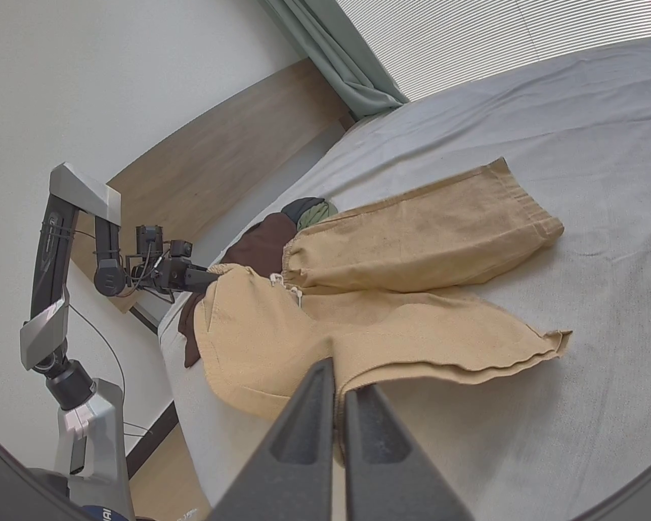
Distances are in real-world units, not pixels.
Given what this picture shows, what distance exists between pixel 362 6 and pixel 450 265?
1.323 metres

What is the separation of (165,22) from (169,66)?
25.5 cm

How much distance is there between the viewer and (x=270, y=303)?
34.7cm

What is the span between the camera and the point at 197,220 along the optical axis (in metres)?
0.968

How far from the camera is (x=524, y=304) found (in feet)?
0.731

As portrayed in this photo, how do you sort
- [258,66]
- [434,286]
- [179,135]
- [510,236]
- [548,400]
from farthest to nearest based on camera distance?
[258,66] > [179,135] > [434,286] > [510,236] > [548,400]

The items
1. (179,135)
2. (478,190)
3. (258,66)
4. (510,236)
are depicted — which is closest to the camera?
(510,236)

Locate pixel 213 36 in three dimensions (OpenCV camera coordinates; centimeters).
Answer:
(-56.2, -105.6, 93.6)

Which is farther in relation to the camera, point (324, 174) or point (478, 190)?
point (324, 174)

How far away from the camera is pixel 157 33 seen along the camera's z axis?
0.787 metres

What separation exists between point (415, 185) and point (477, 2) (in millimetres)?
957

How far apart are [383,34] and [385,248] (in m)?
1.185

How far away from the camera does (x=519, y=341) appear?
0.181 meters

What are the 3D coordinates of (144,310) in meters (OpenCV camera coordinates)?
(-0.700, 0.212, 0.911)

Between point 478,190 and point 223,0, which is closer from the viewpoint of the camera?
point 478,190

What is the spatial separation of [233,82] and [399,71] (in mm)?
821

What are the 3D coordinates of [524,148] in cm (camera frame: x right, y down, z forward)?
(36.1, -19.1, 37.1)

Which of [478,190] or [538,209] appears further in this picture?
[478,190]

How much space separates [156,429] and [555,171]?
158.4cm

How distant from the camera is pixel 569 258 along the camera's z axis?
0.213 meters

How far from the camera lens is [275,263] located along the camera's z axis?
591 mm

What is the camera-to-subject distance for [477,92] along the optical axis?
0.705 m

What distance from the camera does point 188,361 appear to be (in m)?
0.535
